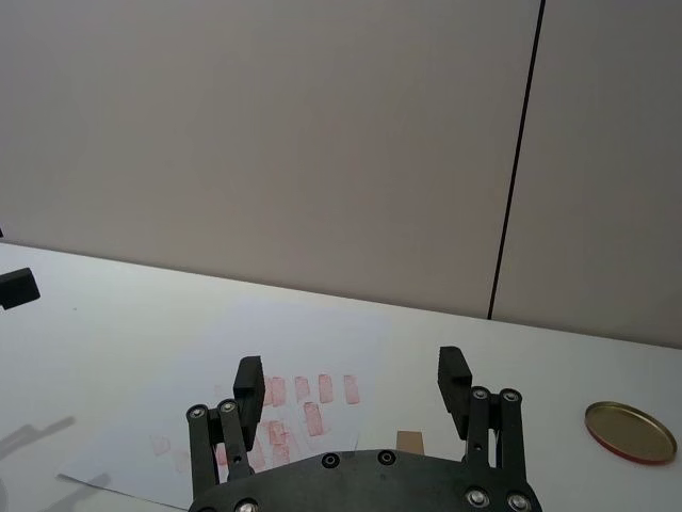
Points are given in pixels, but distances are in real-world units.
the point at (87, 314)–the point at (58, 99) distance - 30.9 cm.
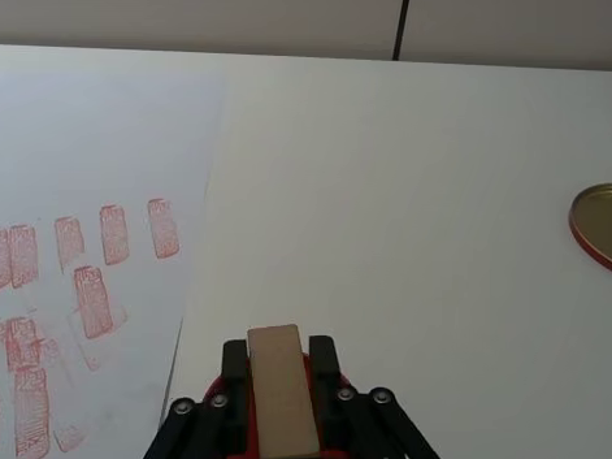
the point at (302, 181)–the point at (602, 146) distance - 19.1 cm.
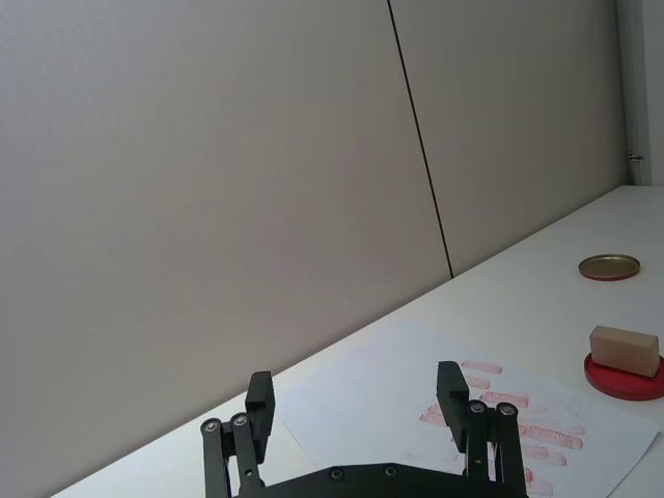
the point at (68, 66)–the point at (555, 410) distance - 51.9 cm.
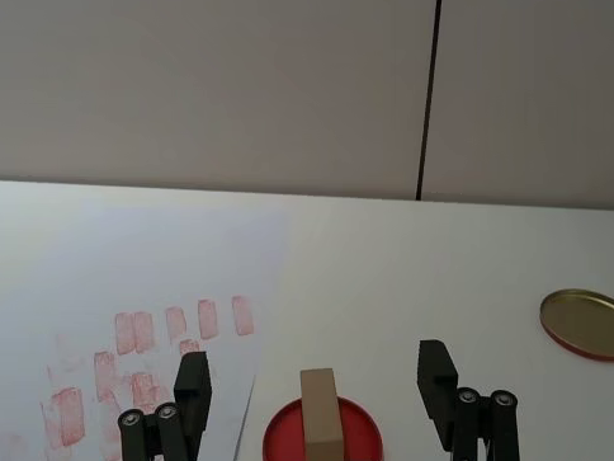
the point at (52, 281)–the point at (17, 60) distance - 22.1 cm.
